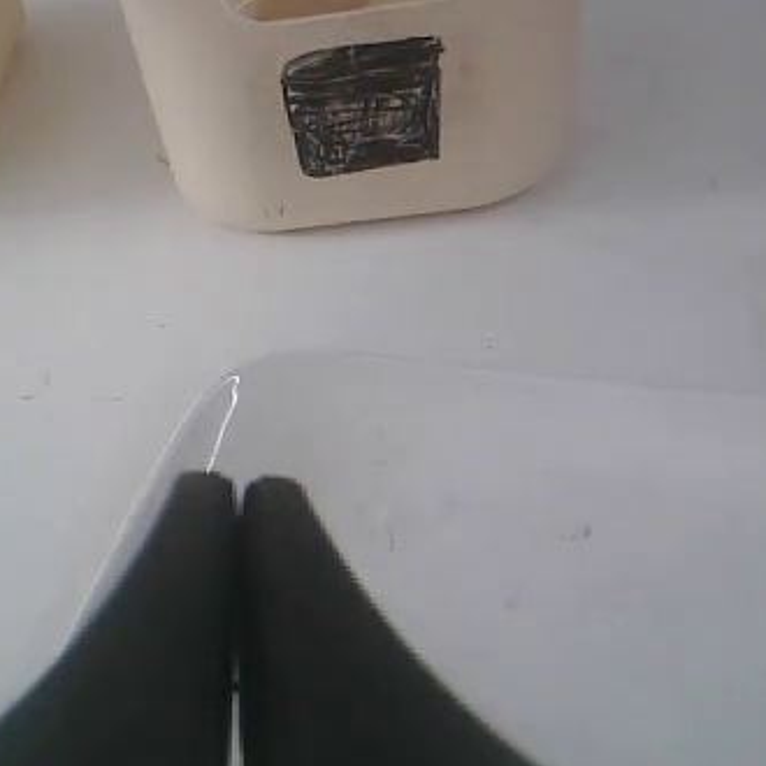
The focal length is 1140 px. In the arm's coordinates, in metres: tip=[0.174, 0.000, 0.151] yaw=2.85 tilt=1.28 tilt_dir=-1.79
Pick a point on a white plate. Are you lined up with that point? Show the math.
White plate: at (658, 572)
Spot straight below the gripper: below the picture
Gap right in the picture ≈ 0.081 m
Gap up in the picture ≈ 0.118 m
Picture right, in the arm's axes = (cos(yaw), sin(yaw)) = (cos(2.85), sin(2.85)) = (-0.958, 0.287)
Picture up, in the arm's axes = (-sin(yaw), cos(yaw)) = (-0.287, -0.958)
Move = gap right × picture right + gap up × picture up = 0.081 × (-0.958, 0.287) + 0.118 × (-0.287, -0.958) = (-0.111, -0.090) m
Goal = tip + move = (0.174, 0.000) + (-0.111, -0.090) = (0.063, -0.090) m
Distance to move = √((-0.111)² + (-0.090)²) = 0.143 m
Lined up (within 0.02 m)? 0.143 ≥ 0.02, so no
